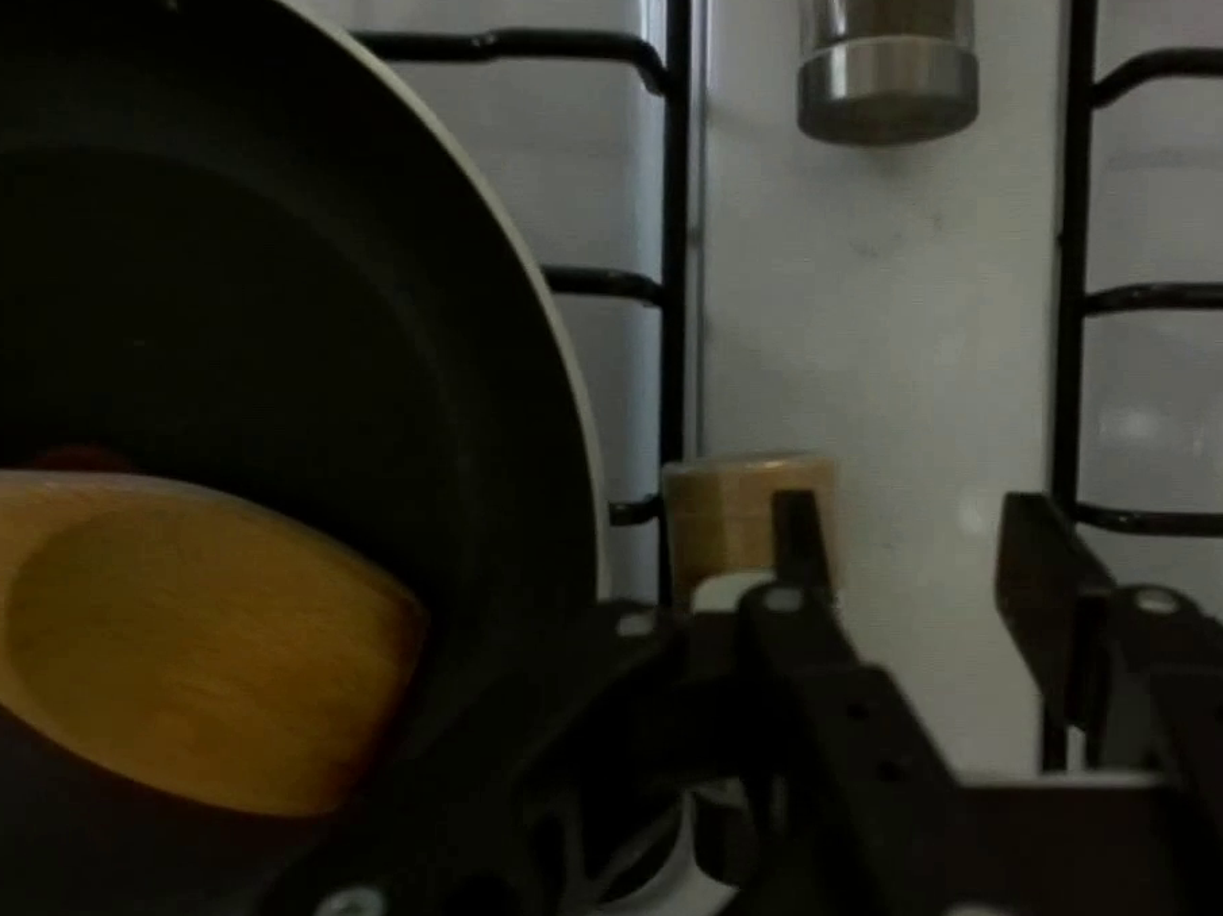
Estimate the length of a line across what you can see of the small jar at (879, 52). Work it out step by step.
Actual size ~ 4.0 cm
Edges: (803, 52), (972, 52)
Size in pixels = 972 - 803 = 169 px
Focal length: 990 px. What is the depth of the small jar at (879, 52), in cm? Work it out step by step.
Distance from the camera = focal length * actual size / size in pixels = 990 * 4.0 / 169 = 23.4 cm
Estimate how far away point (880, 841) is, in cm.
7.8
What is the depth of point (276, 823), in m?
0.244
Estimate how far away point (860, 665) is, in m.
0.106
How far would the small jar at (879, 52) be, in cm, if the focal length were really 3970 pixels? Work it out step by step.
Distance from the camera = focal length * actual size / size in pixels = 3970 * 4.0 / 169 = 94.0 cm
